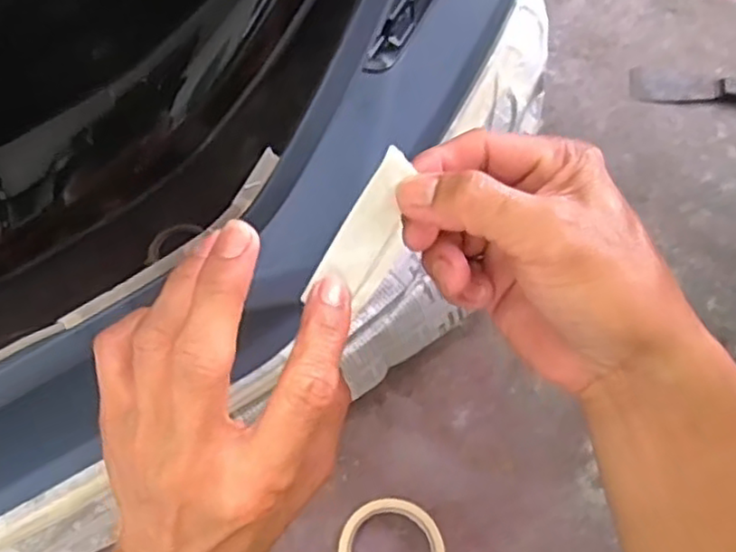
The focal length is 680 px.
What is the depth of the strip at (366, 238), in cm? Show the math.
Endpoints: (396, 147), (302, 302)
Physical span ≈ 7.1 cm
Apparent span = √((396 − 302)² + (302 − 147)²) = 181 px
Depth = focal length × physical span ÷ apparent span = 680 × 7.1 ÷ 181 = 26.7 cm
